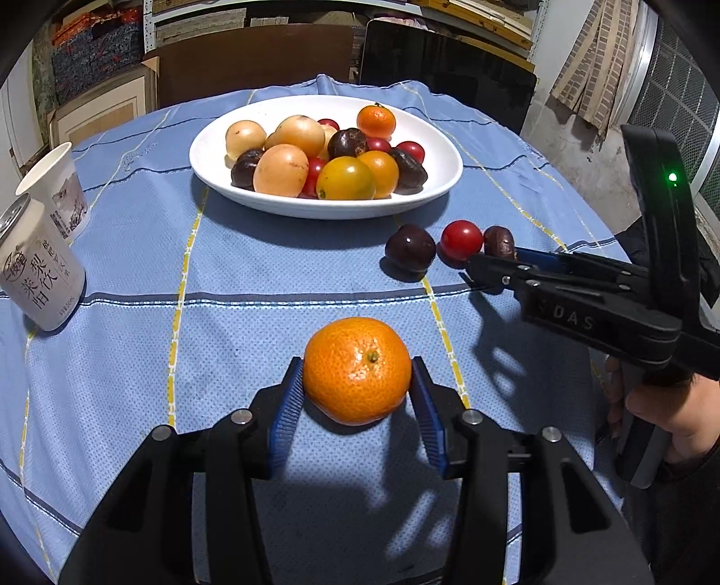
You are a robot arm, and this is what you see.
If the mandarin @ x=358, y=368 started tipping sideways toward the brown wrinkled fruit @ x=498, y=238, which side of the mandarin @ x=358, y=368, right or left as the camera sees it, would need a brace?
right
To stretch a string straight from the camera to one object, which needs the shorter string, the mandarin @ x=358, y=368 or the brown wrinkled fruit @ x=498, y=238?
the mandarin
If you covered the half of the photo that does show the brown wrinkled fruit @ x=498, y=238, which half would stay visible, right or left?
left
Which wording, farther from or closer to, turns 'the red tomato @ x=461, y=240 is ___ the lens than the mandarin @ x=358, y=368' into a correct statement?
farther from
